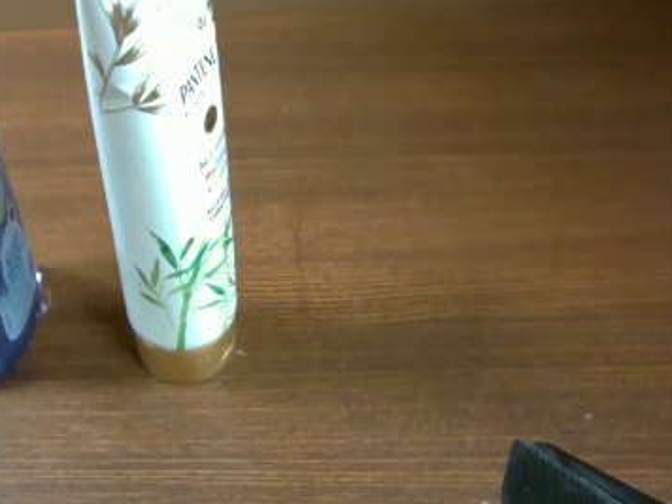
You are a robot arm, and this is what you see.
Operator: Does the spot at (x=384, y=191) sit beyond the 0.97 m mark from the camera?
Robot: No
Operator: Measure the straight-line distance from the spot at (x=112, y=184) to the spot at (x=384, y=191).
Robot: 0.216 m
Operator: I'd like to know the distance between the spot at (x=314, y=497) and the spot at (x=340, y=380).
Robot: 0.058 m
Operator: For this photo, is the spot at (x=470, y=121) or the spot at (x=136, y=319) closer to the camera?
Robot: The spot at (x=136, y=319)
